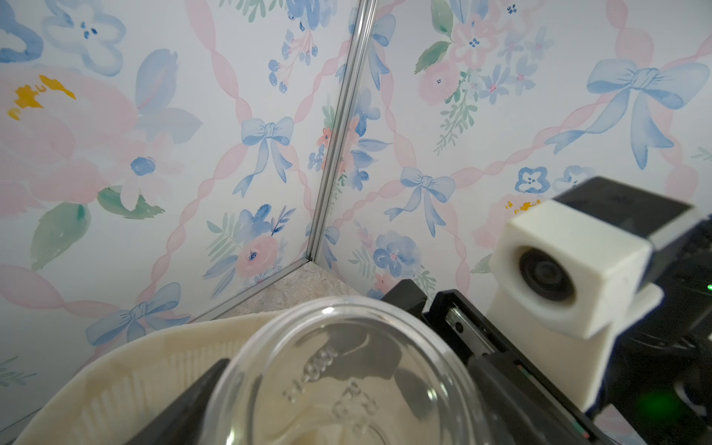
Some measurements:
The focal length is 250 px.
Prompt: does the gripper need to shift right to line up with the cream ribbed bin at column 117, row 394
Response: no

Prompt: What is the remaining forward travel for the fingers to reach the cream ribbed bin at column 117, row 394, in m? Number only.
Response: 0.045

